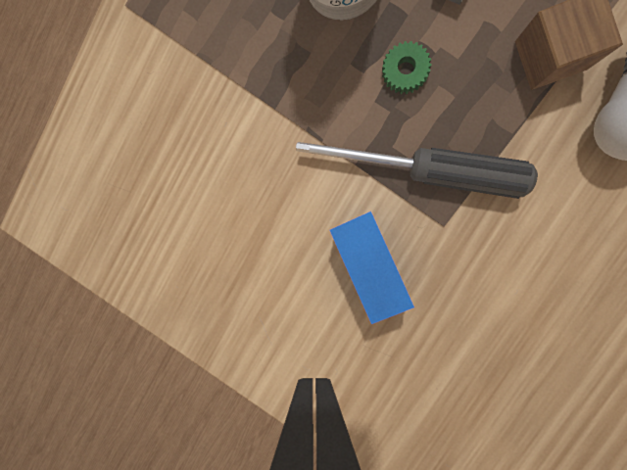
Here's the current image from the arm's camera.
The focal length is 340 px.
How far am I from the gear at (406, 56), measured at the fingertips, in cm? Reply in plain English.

From the fingertips, the distance to the gear at (406, 56) comes to 21.2 cm.

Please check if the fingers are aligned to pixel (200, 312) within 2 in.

no

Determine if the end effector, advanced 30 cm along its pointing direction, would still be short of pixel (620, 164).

no

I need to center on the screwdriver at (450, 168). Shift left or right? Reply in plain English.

Relative to the gripper, the screwdriver at (450, 168) is on the right.

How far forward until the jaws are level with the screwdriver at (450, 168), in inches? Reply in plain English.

Depth-wise, along the approach, the screwdriver at (450, 168) lies in front of the fingers by 4.7 in.

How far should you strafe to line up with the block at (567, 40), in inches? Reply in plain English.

The side-to-side move that centers the gripper on the block at (567, 40) is 5.6 in to the right.

